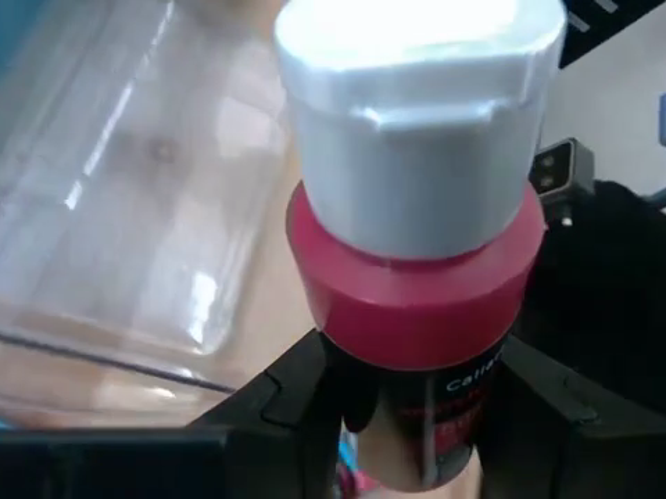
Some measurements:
The distance from the camera to pixel (107, 466) is 3.6 cm.
Between the red paint bottle at pixel (415, 277) and pixel (189, 64), the more distant from the lens is pixel (189, 64).
Comparing pixel (410, 104) and pixel (126, 93), the smaller distance from the camera belongs to pixel (410, 104).
The depth of pixel (138, 117) is 25.5 cm.
Pixel (515, 415) appears at a camera distance of 7.2 cm.
